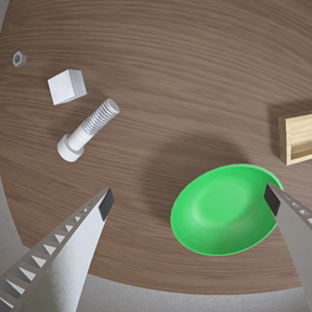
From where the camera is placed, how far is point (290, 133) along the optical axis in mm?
165

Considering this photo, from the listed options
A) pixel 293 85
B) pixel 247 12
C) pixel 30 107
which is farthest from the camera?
pixel 30 107

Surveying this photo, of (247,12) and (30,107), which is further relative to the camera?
(30,107)

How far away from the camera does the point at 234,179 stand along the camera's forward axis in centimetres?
20.9

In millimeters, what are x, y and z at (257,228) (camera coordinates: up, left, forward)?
(-103, -139, 214)

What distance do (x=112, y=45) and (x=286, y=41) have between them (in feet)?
0.651

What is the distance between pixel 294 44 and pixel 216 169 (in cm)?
18.0

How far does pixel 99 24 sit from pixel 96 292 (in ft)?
7.516

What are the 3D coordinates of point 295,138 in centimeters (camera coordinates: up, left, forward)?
(2.3, -17.2, 18.0)

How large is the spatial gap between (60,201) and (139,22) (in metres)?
0.271

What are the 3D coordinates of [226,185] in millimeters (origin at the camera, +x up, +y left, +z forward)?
(-37, -88, 213)

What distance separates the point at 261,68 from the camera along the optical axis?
16.2 cm

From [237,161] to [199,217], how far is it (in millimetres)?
92

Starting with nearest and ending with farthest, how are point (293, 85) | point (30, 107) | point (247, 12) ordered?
1. point (247, 12)
2. point (293, 85)
3. point (30, 107)

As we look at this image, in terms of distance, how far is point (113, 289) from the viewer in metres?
1.503

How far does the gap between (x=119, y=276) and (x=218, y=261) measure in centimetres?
20.5

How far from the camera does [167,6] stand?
150mm

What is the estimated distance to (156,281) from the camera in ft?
1.044

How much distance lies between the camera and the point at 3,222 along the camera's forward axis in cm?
138.5

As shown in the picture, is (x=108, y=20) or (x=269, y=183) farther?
(x=269, y=183)

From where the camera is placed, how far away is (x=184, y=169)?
0.216 m

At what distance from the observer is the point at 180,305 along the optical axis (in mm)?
1535
